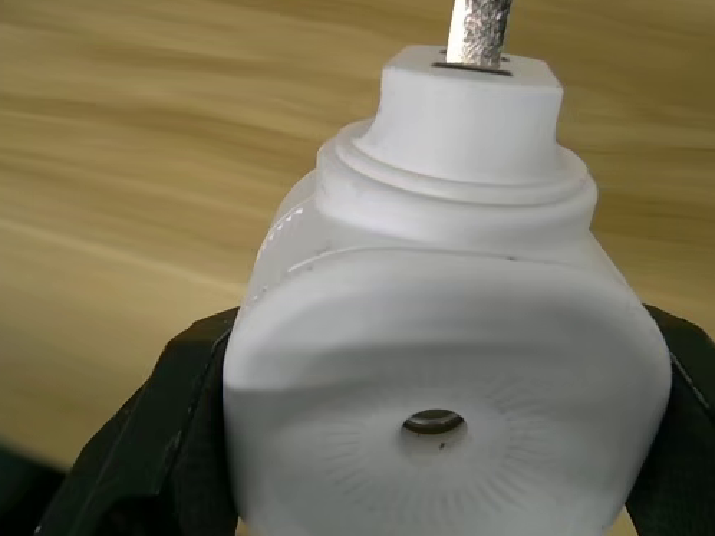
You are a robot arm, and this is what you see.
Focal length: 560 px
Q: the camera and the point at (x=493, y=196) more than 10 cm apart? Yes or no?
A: no
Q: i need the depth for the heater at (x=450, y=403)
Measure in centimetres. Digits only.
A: 7.0
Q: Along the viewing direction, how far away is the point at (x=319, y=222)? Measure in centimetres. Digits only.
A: 7.2
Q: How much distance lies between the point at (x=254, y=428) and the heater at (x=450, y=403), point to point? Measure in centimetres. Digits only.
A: 2.5
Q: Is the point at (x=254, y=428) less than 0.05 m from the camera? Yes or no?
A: no
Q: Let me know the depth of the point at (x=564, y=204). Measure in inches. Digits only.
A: 2.6
